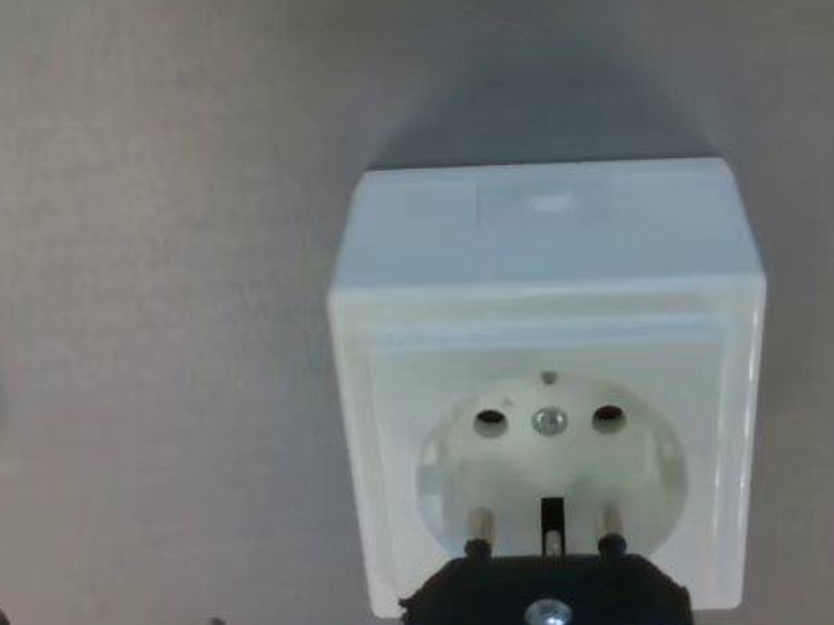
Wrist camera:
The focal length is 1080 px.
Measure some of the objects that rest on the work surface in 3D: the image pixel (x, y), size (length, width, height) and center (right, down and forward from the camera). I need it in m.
white wall socket: [588, 336]; [0.059, 0.057, 0.050]; [0.021, 0.010, 0.178] m

